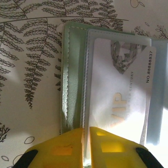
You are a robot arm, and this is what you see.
### Quick one: lateral offset from the jaws to the card holder near [72, 87], in inches?
0.4 left

### How far is the card holder near [72, 87] displaced vertically from the end effector's aim, in the end effector frame, in inches?
1.2 up

### how far do I still have to push forward to be even with the card holder near [72, 87]
In inches, please. Number only.
0.4

